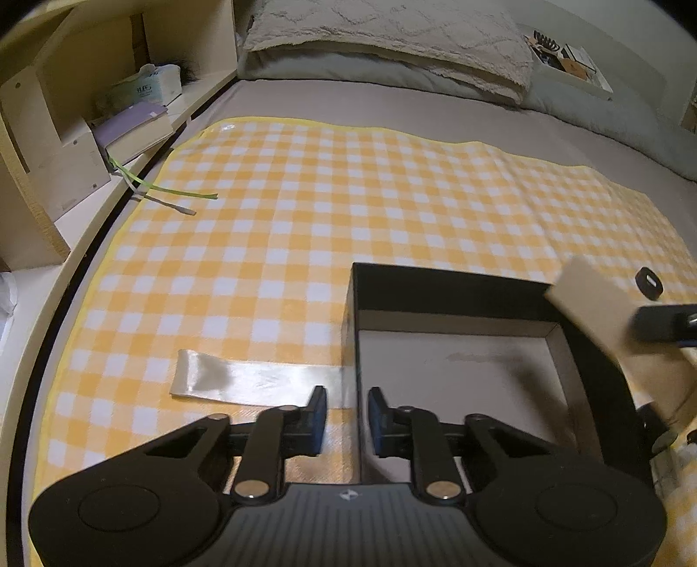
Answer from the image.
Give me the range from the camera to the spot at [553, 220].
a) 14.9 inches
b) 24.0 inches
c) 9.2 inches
a
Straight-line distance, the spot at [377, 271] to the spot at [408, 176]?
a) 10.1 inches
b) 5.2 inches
a
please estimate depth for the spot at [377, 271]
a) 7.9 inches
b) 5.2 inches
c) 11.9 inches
a
